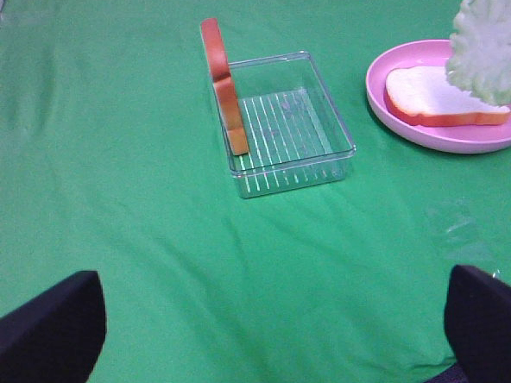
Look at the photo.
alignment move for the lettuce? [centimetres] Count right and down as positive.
(+21.9, -3.9)
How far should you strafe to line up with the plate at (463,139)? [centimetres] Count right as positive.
+22.5
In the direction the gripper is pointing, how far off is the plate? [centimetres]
38.1
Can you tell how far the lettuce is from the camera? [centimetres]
40.6
